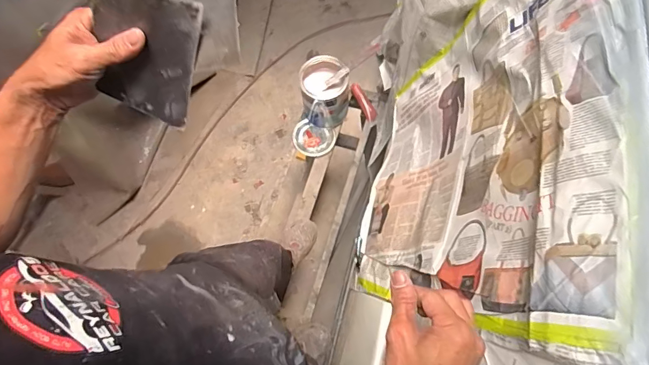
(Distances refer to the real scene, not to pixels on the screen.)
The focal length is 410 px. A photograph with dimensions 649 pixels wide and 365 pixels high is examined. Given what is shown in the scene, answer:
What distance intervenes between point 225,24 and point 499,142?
0.435 meters

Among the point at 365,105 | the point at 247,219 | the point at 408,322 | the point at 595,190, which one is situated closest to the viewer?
the point at 408,322

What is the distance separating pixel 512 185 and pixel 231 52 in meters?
0.400

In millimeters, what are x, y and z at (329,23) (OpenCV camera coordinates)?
(27, -952, 2446)

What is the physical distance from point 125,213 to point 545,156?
2.136 metres

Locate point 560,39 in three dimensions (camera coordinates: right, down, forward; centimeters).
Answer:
(31.2, -18.8, 54.0)

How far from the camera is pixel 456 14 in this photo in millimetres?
815

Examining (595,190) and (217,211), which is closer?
(595,190)

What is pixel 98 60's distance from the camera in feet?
1.230

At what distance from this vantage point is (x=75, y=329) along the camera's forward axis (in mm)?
251

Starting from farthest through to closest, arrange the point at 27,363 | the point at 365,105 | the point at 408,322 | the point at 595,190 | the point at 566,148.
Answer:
the point at 365,105, the point at 566,148, the point at 595,190, the point at 408,322, the point at 27,363

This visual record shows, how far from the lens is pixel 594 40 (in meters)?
0.495

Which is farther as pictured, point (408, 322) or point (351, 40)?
point (351, 40)

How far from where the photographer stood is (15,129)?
39.3 centimetres

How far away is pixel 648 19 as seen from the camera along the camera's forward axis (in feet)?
1.497

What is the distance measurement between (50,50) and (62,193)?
198.2 centimetres

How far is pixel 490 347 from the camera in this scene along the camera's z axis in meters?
0.485

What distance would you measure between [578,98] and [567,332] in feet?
0.874

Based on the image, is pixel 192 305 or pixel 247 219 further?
pixel 247 219

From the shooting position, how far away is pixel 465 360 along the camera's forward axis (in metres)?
0.331

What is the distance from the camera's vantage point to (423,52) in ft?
3.084

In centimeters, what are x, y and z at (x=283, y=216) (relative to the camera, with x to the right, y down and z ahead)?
(-21.8, 17.9, 215.0)

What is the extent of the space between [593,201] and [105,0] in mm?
508
